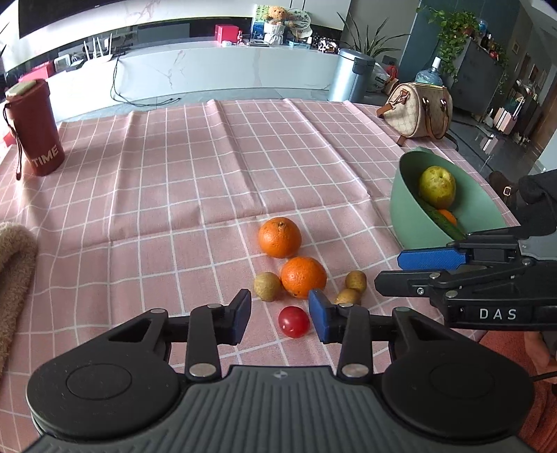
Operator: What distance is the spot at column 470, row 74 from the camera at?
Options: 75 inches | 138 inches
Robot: 75 inches
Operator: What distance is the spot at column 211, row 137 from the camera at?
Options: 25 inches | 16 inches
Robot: 16 inches
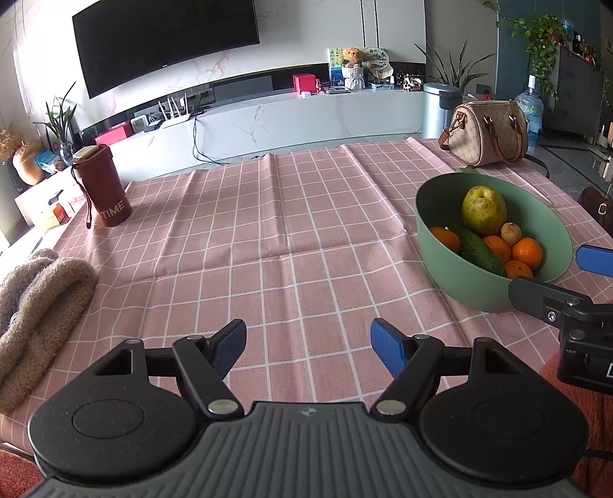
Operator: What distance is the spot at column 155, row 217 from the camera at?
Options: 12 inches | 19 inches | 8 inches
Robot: 19 inches
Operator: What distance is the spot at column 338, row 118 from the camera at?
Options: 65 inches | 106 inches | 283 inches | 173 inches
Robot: 65 inches
